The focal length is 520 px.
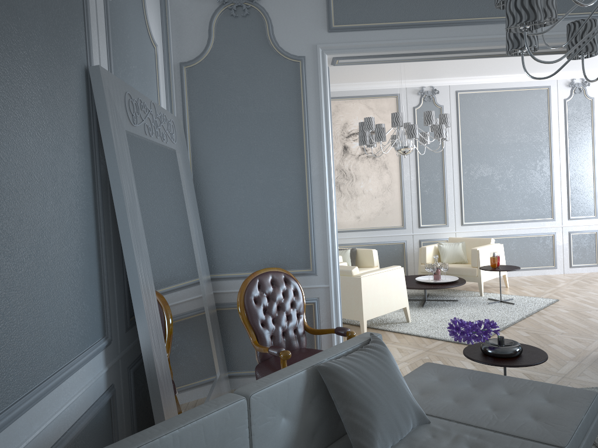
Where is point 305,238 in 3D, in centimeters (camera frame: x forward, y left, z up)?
(343, -4, -15)

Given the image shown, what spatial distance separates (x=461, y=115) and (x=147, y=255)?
5.88 metres

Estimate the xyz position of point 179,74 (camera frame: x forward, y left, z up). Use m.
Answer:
(3.39, 0.78, 0.92)

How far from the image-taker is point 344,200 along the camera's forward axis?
707cm

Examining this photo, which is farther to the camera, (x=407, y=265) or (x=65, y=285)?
(x=407, y=265)

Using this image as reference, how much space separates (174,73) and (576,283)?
5.51m

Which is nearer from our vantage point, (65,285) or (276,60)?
(65,285)

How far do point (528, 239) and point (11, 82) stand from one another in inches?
275

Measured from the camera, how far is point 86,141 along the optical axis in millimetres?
1872

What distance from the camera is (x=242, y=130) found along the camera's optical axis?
341 centimetres

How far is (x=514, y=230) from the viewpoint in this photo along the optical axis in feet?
23.3

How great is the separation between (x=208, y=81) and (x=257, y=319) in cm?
157

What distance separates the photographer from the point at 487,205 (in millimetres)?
7093

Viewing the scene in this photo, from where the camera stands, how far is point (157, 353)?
2006 millimetres

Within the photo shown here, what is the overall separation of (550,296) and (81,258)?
5429 mm

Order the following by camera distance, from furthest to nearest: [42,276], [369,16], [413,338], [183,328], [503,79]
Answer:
[503,79], [413,338], [369,16], [183,328], [42,276]

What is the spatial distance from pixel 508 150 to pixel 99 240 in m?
6.34

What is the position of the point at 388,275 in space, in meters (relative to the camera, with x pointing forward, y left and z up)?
(4.75, -0.82, -0.55)

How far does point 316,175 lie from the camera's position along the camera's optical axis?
3.42 m

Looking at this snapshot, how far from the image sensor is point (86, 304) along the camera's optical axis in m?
1.80

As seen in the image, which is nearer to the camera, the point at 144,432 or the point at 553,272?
the point at 144,432

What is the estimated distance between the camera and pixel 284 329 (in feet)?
10.3

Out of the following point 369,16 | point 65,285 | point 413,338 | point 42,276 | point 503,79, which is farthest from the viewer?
point 503,79
